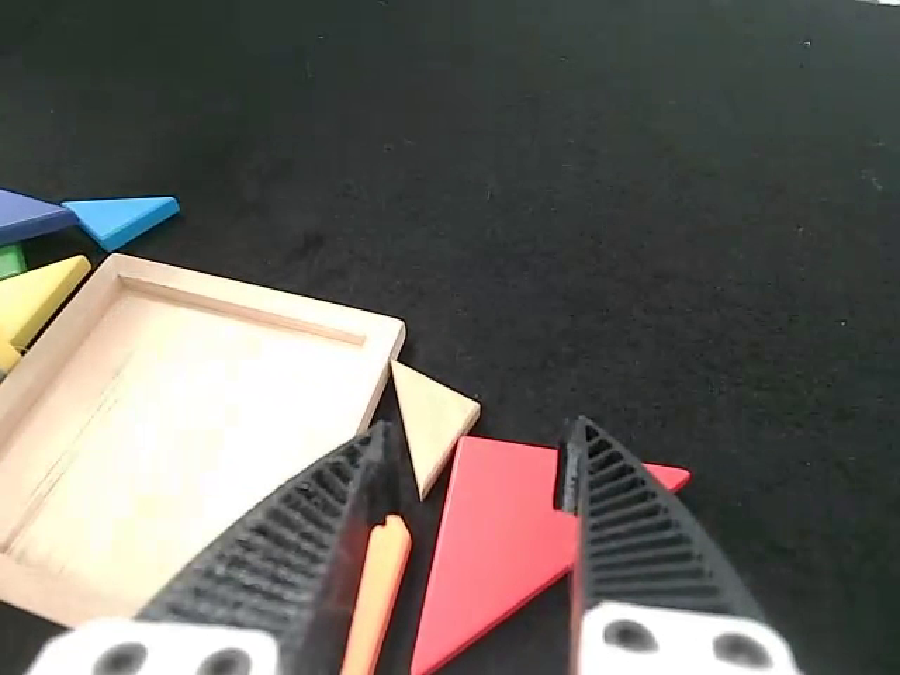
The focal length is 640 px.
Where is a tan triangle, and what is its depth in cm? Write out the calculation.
Pixel: (431, 423)
Opposite edges: (406, 429), (478, 413)
Span in pixels = √((478 - 406)² + (429 - 413)²) = 74 px
Actual span ≈ 2.2 cm
Distance = focal length × actual span / span in pixels = 640 × 2.2 / 74 = 19.0 cm
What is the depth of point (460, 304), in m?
0.221
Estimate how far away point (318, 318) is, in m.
0.214
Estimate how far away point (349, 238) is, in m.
0.239
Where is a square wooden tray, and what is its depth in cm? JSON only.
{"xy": [183, 435], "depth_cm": 19.7}
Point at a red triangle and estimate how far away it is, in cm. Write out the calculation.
Pixel: (508, 533)
Opposite edges: (435, 551), (559, 578)
Span in pixels = √((559 - 435)² + (578 - 551)²) = 127 px
Actual span ≈ 3.3 cm
Distance = focal length × actual span / span in pixels = 640 × 3.3 / 127 = 16.6 cm
